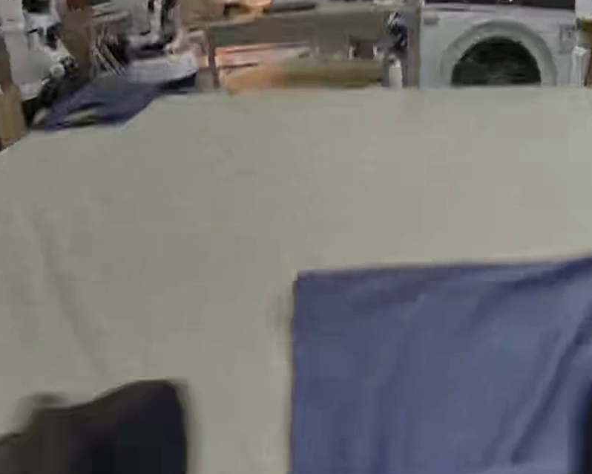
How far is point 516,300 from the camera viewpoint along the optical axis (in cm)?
32.8

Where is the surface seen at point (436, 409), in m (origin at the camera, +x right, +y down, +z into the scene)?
(0.090, 0.119, 0.262)

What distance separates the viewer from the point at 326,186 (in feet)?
1.852

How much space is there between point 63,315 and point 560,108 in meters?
0.962

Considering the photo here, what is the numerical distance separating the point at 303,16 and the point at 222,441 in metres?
1.444

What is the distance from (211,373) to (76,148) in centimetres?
66.9

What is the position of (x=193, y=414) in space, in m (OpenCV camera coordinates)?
(-0.078, 0.129, 0.291)

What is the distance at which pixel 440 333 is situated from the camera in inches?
12.55

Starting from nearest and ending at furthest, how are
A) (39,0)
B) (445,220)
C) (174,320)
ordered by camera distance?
1. (174,320)
2. (445,220)
3. (39,0)

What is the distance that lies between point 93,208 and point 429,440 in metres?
0.523

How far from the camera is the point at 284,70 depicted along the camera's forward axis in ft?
6.239

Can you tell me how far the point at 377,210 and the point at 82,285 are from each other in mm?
347

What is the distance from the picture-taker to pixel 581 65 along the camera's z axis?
1256 mm

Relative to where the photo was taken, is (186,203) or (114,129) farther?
(114,129)

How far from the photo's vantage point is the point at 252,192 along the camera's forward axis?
22.29 inches

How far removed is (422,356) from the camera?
0.995ft

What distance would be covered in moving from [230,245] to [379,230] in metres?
0.166

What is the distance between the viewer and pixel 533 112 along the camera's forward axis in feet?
2.494

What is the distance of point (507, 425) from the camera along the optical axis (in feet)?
0.787

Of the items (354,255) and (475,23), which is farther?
(475,23)

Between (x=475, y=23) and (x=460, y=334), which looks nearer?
(x=460, y=334)

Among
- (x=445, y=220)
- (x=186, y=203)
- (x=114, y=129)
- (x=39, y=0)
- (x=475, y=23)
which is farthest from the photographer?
(x=39, y=0)

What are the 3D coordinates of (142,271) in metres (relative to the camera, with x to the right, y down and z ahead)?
(-0.166, 0.039, 0.441)
